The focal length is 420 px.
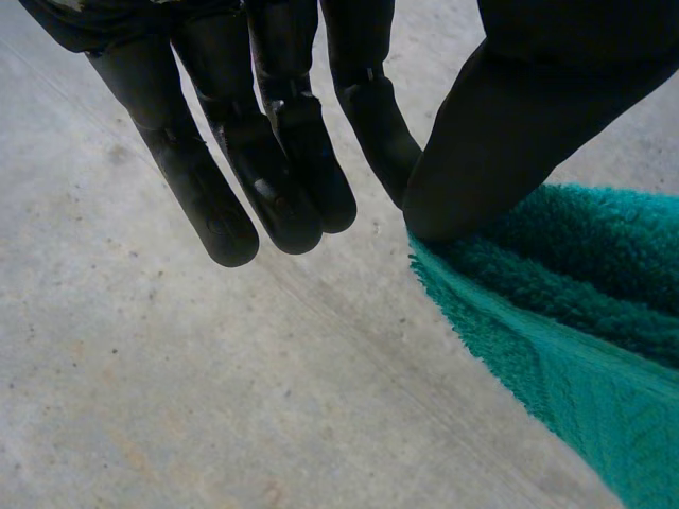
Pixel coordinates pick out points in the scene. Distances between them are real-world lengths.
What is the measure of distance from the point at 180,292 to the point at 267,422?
262 millimetres

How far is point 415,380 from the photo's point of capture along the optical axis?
2.168 feet

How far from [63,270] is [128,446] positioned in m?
0.321

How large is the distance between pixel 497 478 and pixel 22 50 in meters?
1.231

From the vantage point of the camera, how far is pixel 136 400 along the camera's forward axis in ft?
2.087

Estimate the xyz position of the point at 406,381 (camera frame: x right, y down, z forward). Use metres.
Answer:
(0.105, 0.196, 0.660)

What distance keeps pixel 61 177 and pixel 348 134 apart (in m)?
0.557

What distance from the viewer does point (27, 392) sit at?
63.4cm

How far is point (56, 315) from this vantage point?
681 mm

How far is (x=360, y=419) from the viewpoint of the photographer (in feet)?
2.085

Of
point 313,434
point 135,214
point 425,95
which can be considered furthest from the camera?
point 425,95

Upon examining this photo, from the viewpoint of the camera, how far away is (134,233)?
29.21 inches

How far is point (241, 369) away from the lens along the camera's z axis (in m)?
0.659

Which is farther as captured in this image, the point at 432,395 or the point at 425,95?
the point at 425,95

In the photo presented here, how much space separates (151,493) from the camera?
0.589 metres

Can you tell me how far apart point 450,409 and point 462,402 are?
22 millimetres

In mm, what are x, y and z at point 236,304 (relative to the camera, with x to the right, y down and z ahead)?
(-175, 79, 700)

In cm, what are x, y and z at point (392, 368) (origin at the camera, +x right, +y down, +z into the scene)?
(8.2, 17.7, 66.6)

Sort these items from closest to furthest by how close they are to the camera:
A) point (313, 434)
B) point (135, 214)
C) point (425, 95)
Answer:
point (313, 434)
point (135, 214)
point (425, 95)

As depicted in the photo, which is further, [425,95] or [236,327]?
[425,95]

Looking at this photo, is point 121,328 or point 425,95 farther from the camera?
point 425,95

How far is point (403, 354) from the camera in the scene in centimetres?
67.6

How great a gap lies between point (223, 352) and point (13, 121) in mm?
646
